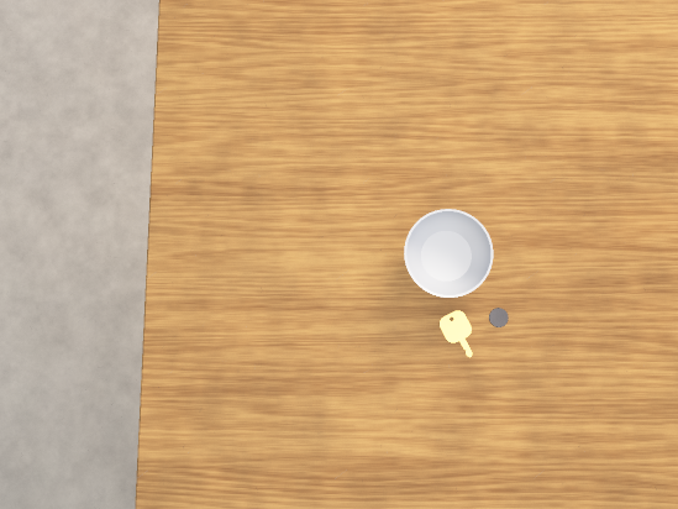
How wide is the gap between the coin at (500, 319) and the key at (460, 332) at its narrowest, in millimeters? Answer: approximately 20 mm
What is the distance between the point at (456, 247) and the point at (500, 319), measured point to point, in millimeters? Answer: approximately 83 mm
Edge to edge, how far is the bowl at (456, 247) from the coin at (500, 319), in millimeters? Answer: approximately 36 mm
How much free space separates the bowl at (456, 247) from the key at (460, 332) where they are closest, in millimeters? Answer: approximately 22 mm
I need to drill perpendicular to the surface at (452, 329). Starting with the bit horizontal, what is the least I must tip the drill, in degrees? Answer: approximately 90°
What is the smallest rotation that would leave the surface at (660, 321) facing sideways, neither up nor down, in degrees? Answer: approximately 90°
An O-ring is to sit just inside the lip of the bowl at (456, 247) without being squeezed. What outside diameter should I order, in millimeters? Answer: approximately 82 mm
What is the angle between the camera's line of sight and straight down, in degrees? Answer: approximately 7°
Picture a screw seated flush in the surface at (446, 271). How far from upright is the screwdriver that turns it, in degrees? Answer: approximately 0°
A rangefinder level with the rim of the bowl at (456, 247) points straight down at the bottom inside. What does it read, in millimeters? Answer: approximately 28 mm
